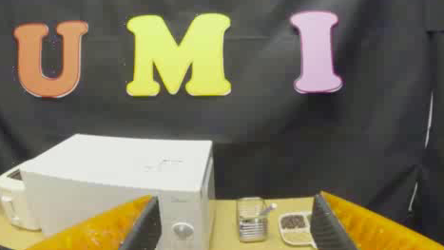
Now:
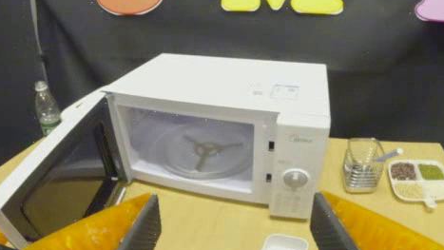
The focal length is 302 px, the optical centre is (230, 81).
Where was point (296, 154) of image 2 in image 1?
[178, 212]
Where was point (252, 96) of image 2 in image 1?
[143, 170]
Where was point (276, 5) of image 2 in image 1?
[173, 90]
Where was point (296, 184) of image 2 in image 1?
[183, 235]
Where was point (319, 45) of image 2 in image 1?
[212, 121]
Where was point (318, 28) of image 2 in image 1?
[210, 107]
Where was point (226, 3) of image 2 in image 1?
[131, 89]
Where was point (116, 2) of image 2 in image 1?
[37, 85]
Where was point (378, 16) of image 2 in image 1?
[262, 93]
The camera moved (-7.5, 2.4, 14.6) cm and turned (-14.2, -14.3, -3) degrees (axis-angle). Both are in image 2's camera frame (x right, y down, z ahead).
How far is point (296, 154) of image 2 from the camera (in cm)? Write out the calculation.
Same point in image 1: (178, 212)
Lens distortion: too large to triangulate
Depth by eye ≈ 44.6 cm
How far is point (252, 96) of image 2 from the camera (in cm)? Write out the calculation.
Same point in image 1: (143, 170)
Lens distortion: too large to triangulate
Depth by eye ≈ 51.5 cm
